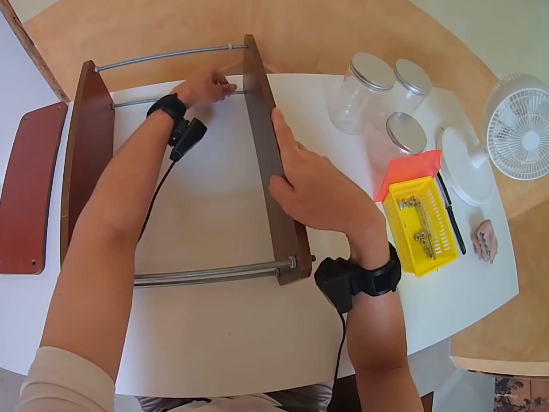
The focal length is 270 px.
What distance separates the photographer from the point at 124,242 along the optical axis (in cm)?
24.7

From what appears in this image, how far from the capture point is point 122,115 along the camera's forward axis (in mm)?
484

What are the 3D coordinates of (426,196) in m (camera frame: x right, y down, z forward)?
(0.301, -0.018, 0.475)

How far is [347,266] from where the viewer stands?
10.85 inches

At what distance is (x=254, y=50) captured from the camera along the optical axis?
378 millimetres

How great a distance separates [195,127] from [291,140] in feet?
0.575

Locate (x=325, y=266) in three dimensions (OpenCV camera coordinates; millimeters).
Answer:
(55, 62, 276)

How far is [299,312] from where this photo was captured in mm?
435

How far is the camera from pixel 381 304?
280 mm

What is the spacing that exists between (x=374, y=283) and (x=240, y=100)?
42.5 cm

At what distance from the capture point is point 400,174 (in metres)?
0.434

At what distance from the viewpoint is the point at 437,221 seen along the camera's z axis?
0.456m

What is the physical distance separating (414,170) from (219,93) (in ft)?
1.194

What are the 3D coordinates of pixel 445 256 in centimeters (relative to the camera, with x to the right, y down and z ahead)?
(33.0, 9.3, 43.8)

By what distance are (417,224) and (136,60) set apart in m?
0.586

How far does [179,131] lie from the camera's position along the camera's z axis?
0.370m
